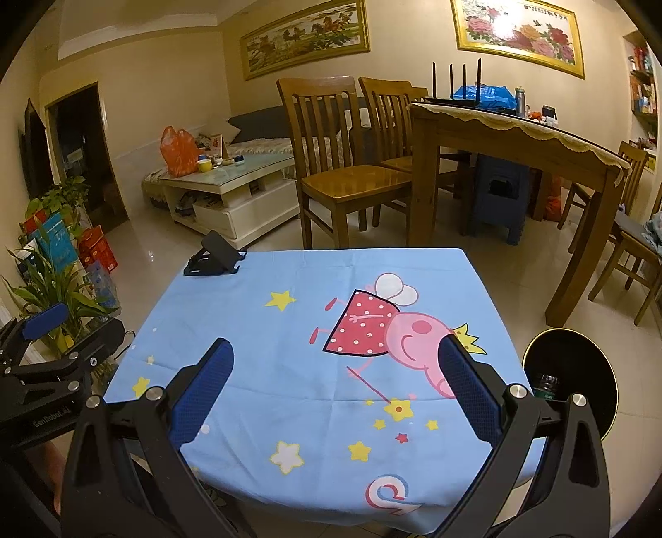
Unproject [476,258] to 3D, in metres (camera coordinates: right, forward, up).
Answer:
(0.793, 1.266, 0.050)

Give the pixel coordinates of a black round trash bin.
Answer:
[579,373]

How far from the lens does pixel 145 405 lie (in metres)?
0.054

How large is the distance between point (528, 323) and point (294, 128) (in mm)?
1374

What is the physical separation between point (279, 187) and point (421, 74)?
167.6 centimetres

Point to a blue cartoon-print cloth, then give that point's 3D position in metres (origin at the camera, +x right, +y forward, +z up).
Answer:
(290, 331), at (-0.067, 0.372, -0.098)

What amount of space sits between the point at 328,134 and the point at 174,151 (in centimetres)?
129.1

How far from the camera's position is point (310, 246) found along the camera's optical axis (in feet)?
4.642

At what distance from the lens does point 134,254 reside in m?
1.659

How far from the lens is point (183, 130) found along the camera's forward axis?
5.358 ft

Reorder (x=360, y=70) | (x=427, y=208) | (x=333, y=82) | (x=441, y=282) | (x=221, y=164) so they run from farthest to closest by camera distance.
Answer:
(x=360, y=70)
(x=221, y=164)
(x=333, y=82)
(x=427, y=208)
(x=441, y=282)

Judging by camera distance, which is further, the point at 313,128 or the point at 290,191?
the point at 290,191

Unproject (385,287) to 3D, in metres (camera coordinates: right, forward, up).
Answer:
(0.087, 0.428, -0.035)

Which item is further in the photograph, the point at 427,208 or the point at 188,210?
the point at 188,210

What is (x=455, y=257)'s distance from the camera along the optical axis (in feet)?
1.595

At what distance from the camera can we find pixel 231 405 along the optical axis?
27.2 cm

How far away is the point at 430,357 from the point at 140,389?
17.25 inches

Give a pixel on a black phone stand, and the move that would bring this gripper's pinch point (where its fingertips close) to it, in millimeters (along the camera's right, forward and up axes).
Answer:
[215, 259], offset (-251, 366, 53)

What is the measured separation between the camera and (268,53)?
2294mm

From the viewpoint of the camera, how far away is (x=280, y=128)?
260.6 cm
